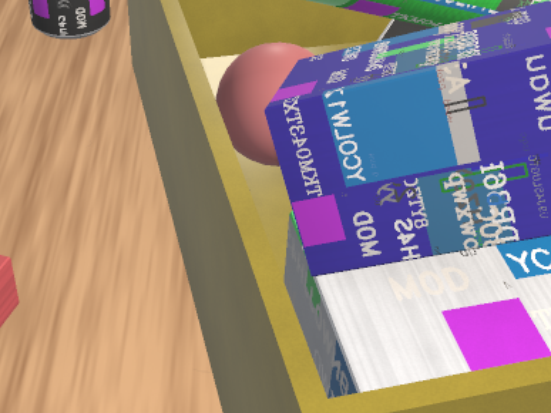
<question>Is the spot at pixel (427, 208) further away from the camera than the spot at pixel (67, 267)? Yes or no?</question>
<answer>no</answer>
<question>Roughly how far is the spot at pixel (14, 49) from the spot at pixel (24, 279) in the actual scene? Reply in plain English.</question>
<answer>I get 8.6 inches.</answer>
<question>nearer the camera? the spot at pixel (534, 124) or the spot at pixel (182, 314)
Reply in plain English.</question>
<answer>The spot at pixel (534, 124) is closer to the camera.</answer>
